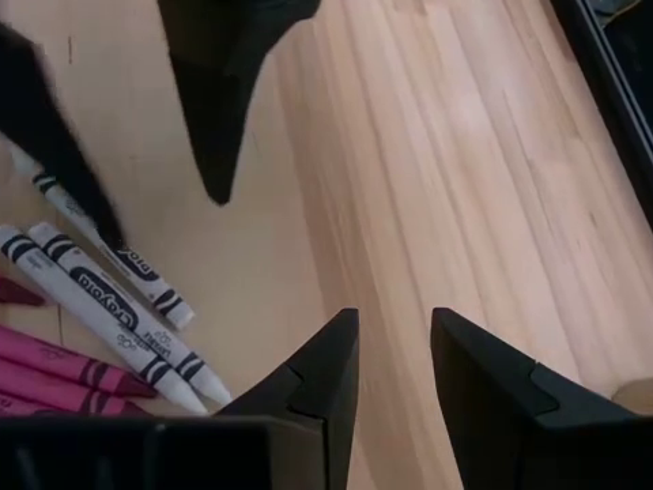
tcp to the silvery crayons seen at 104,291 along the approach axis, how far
About 4.1 centimeters
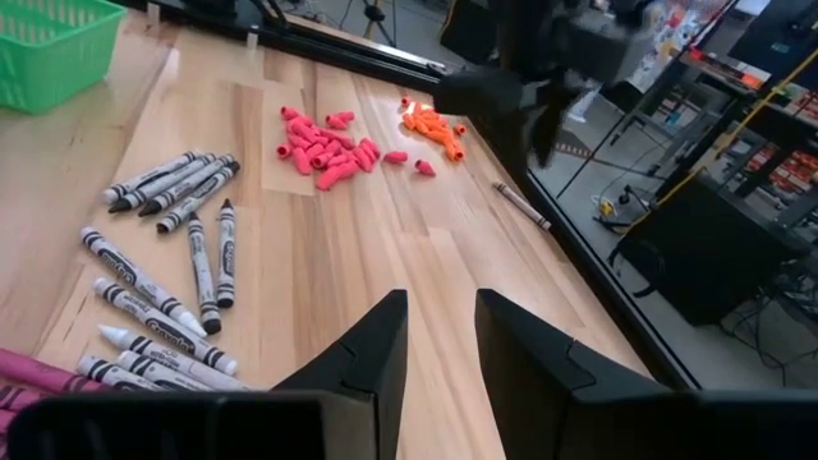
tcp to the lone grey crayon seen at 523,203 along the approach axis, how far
About 33.7 centimeters
